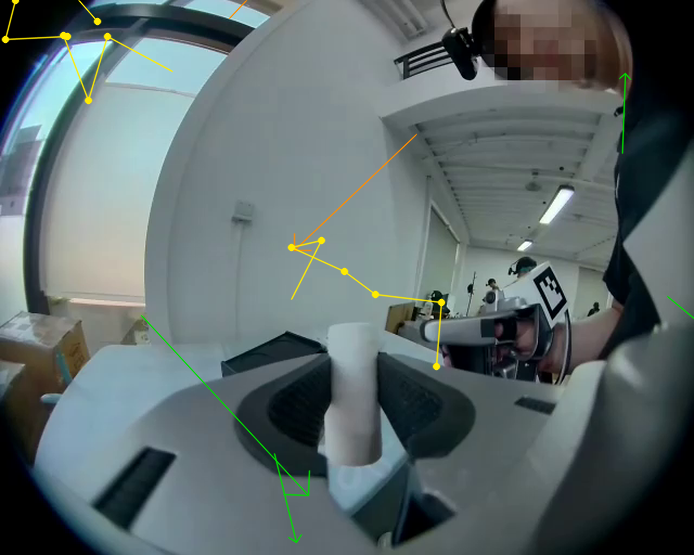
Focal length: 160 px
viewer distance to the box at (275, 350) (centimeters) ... 41
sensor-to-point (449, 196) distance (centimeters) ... 239
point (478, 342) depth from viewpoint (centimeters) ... 13
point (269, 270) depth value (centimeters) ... 74
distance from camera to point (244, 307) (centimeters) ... 67
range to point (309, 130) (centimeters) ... 73
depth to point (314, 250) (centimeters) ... 90
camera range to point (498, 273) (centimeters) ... 353
